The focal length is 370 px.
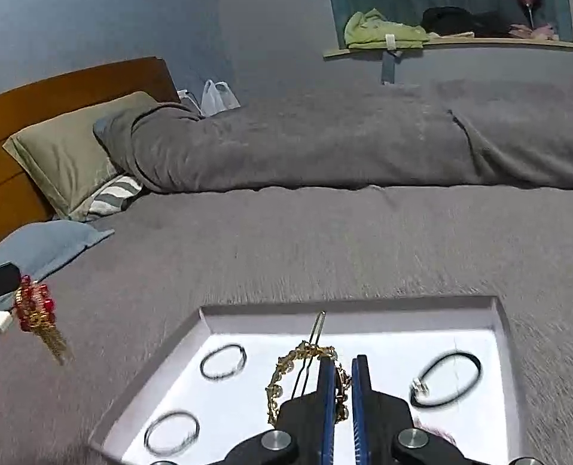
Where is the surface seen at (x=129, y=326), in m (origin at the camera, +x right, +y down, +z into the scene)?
(-0.205, 0.113, 0.434)

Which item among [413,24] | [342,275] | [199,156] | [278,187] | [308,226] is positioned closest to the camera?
[342,275]

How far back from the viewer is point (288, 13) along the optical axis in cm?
207.9

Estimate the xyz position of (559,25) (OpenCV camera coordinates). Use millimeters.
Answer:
(1474, -1277, 1437)

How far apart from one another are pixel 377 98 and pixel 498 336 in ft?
3.370

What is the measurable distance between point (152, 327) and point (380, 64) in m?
2.059

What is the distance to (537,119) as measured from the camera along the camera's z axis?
56.2 cm

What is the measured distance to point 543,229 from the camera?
0.398 meters

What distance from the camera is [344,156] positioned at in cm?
72.8

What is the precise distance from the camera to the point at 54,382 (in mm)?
359

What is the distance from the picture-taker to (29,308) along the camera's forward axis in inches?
8.07

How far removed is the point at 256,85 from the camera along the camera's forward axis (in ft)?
7.811

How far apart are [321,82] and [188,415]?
7.340ft

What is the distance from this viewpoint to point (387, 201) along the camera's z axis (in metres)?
0.604

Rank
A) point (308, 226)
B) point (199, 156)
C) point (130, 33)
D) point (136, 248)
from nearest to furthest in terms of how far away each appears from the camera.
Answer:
point (308, 226), point (136, 248), point (199, 156), point (130, 33)

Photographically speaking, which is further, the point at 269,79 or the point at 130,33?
the point at 269,79

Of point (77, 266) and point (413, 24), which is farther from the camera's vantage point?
point (413, 24)

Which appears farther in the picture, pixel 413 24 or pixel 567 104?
pixel 413 24

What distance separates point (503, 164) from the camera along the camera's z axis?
1.797ft

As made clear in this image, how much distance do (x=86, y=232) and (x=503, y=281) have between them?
0.878m

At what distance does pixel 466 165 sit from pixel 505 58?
1.668m

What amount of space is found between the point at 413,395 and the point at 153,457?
0.208 metres

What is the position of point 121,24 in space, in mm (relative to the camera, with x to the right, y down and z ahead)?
(-884, -1090, 1554)
